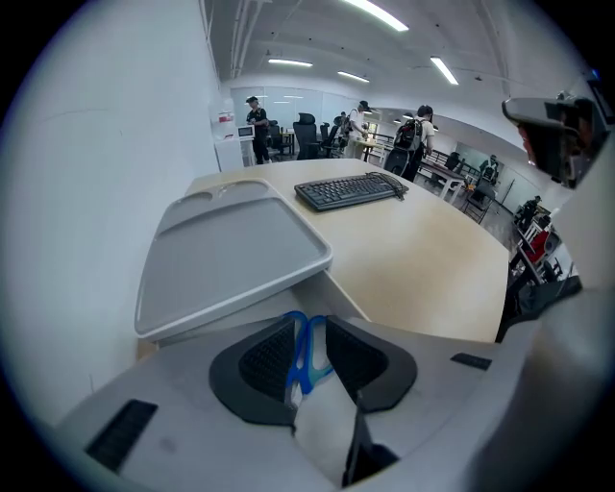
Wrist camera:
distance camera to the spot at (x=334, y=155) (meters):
4.2
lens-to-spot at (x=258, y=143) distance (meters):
2.6
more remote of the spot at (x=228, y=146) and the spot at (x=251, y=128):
spot at (x=251, y=128)
